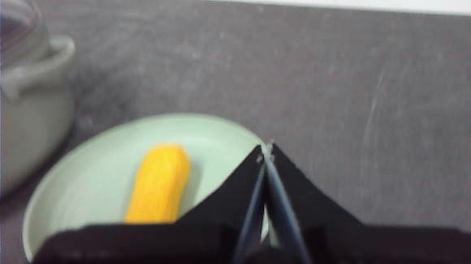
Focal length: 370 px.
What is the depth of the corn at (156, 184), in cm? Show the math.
True span ≈ 4.2 cm
Endpoints: (134, 178), (183, 192)
Apparent span = sqrt((183 - 134)^2 + (192 - 178)^2) = 51 px
Depth = focal length * true span / apparent span = 370 * 4.2 / 51 = 30.5 cm
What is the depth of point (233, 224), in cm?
7.8
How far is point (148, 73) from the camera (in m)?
0.52
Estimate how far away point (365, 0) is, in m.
0.75
